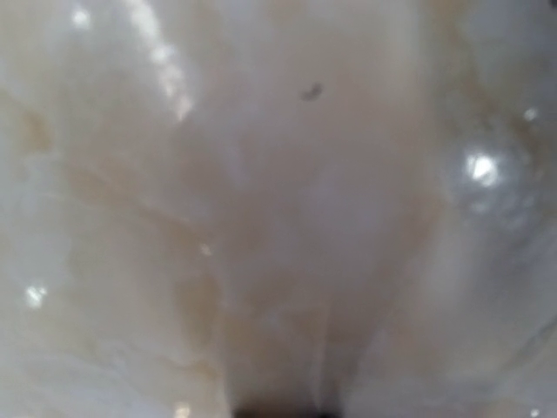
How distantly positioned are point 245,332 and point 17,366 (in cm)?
6.1

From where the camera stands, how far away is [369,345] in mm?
79

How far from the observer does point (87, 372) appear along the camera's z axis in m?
0.09

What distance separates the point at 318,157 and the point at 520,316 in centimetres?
4.8

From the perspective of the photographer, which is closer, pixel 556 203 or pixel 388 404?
pixel 556 203

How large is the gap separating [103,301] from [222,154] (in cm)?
4.0

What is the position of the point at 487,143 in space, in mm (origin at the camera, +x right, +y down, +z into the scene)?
(29, -9, 57)

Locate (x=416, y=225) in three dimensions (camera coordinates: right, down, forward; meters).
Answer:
(0.021, 0.003, 0.065)

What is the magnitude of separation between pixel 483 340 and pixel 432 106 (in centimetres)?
4.7

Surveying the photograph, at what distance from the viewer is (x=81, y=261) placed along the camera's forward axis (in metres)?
0.07

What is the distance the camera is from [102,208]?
0.07 m

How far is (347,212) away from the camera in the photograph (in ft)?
0.21

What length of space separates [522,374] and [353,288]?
4.4cm

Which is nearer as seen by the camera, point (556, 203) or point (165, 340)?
point (556, 203)

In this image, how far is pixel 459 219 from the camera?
2.50 inches

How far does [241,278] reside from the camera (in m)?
0.07

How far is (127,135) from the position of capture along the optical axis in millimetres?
61

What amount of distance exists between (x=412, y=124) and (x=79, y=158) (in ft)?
0.16

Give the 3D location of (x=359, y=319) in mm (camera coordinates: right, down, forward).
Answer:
(15, 19, 76)

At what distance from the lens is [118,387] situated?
0.09 metres
